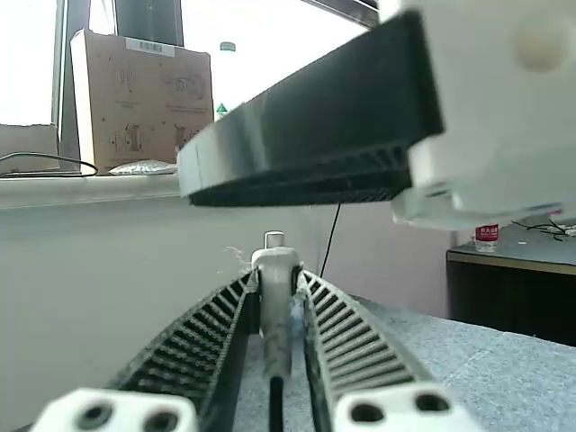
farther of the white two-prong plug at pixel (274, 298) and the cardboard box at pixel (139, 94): the cardboard box
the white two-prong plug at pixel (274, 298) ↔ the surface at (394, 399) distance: 2.3 inches
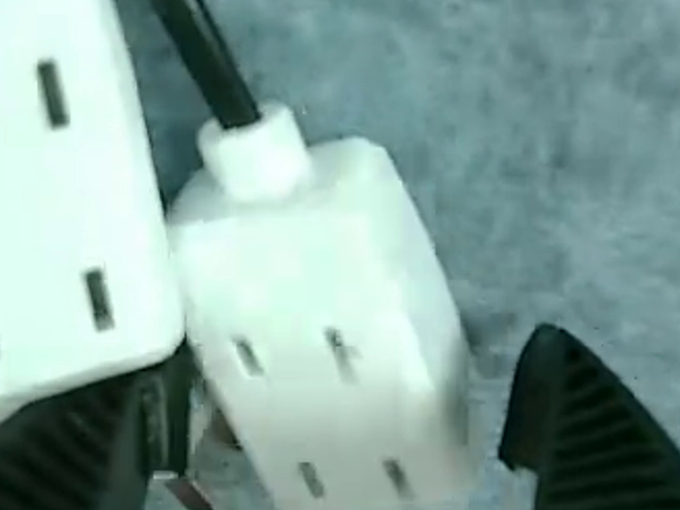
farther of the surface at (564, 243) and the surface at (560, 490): the surface at (564, 243)
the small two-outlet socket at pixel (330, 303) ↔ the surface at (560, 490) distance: 1.2 inches
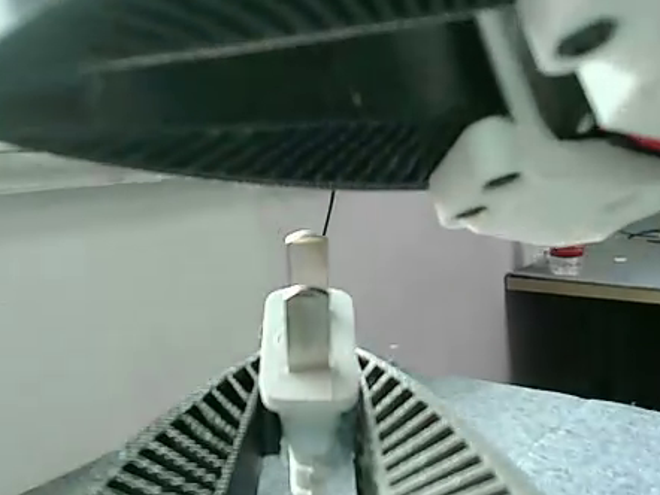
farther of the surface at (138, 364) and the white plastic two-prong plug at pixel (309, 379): the surface at (138, 364)
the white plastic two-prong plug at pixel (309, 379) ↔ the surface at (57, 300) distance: 18.7 inches
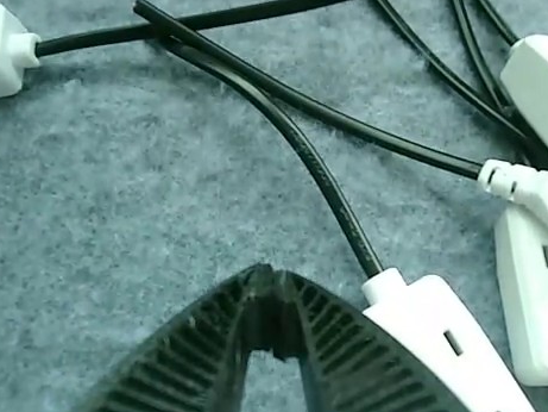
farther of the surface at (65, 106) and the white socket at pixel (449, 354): the surface at (65, 106)
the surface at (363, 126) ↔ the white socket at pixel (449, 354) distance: 3.0 inches
